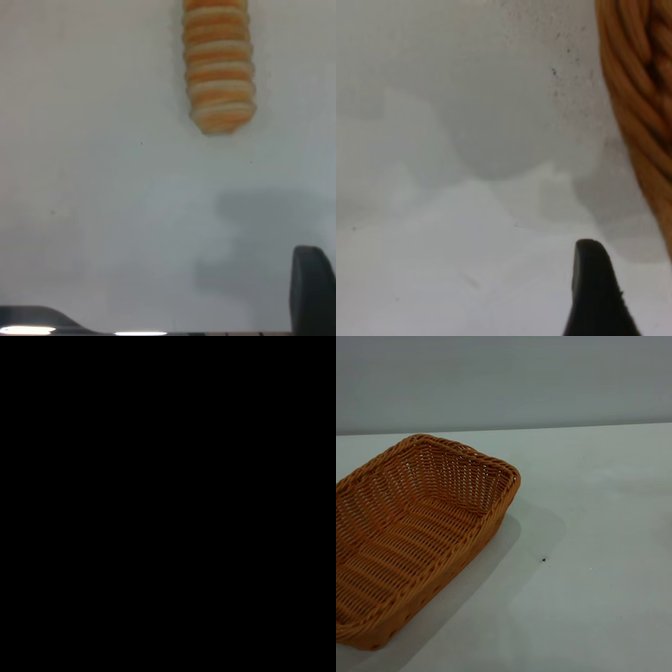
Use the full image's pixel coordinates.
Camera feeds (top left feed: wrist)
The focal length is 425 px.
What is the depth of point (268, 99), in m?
0.417
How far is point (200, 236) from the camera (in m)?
0.403
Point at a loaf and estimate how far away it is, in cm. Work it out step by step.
Pixel: (219, 66)
Opposite edges: (185, 68), (252, 63)
Size in the image = sqrt((252 - 185)^2 + (68 - 63)^2) = 67 px
Physical size ≈ 6.1 cm
Depth = focal length * physical size / size in the image = 425 * 6.1 / 67 = 38.7 cm
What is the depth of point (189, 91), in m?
0.388
